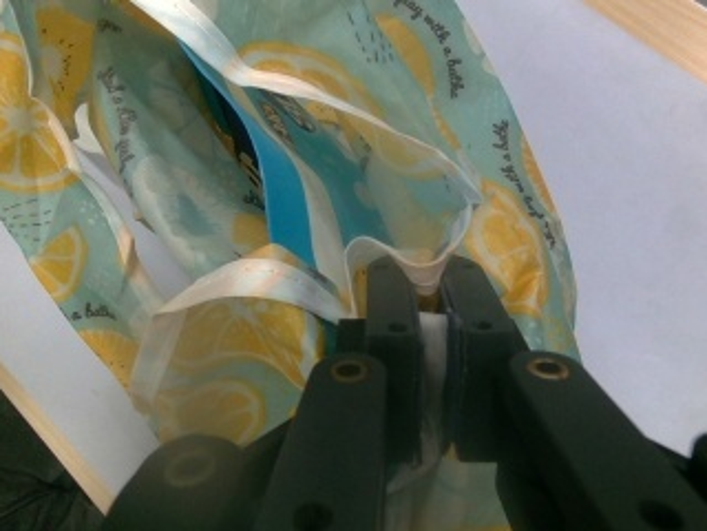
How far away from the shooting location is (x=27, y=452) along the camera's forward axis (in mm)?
498

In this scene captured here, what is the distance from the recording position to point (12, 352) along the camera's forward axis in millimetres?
371

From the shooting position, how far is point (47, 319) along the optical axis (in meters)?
0.371

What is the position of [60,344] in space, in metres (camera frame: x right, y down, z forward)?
(-0.216, 0.058, 0.365)

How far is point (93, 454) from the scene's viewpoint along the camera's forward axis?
347mm

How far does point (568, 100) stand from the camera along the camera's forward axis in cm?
34.8

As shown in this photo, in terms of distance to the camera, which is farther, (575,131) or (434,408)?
(575,131)

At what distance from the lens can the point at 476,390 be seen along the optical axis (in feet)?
0.264

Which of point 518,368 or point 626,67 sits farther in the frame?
point 626,67

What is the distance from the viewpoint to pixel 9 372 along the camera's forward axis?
371 millimetres

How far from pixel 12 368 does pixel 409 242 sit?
1.199 ft

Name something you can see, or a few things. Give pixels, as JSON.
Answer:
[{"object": "blue packet", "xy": [290, 167]}]

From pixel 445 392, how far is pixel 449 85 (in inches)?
4.32

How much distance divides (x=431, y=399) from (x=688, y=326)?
0.300 metres

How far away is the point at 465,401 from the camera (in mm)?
81

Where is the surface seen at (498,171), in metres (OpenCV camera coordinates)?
(0.047, -0.030, 0.152)

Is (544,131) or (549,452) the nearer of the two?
(549,452)

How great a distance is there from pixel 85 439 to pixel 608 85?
460 mm
